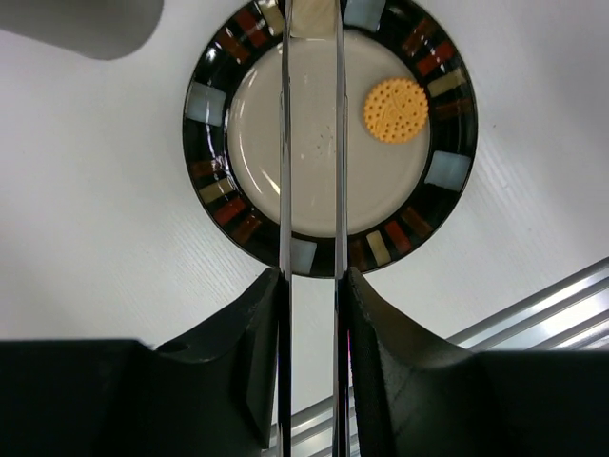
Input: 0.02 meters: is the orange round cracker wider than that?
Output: yes
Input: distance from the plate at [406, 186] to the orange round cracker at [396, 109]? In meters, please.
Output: roughly 0.061 meters
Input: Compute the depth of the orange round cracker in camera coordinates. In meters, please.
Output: roughly 0.279 meters
